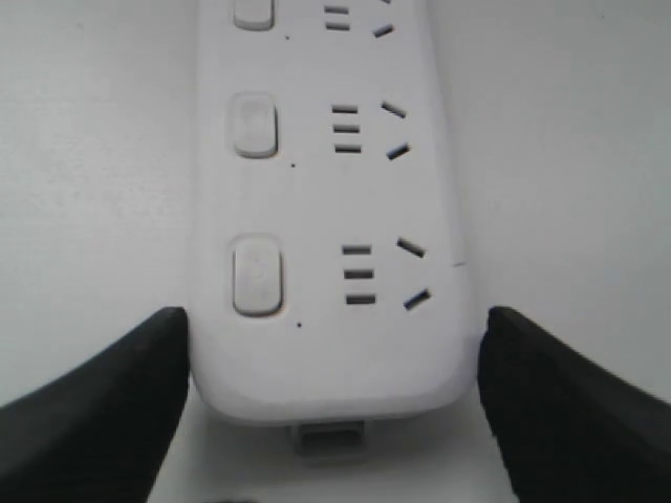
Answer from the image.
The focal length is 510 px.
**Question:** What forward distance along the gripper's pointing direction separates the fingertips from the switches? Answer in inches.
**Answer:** 0.4 inches

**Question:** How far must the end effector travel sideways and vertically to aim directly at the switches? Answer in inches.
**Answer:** left: 0.8 inches / up: 0.7 inches

